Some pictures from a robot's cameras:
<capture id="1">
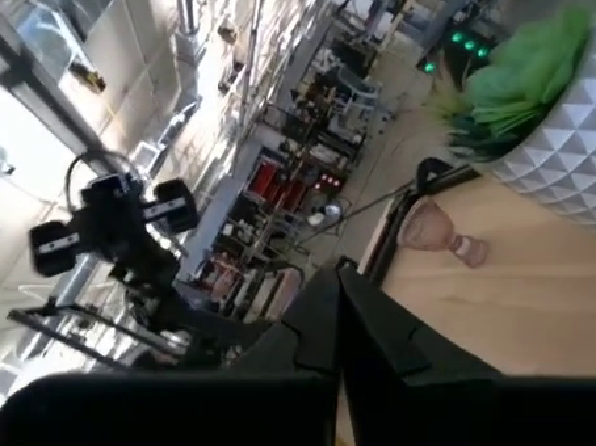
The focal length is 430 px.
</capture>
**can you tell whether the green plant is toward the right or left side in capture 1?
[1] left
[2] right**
2

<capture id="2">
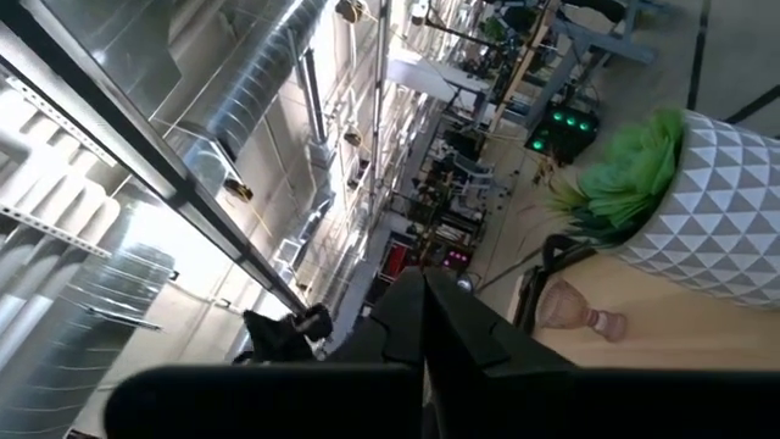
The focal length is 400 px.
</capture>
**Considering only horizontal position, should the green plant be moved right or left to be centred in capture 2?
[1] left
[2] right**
1

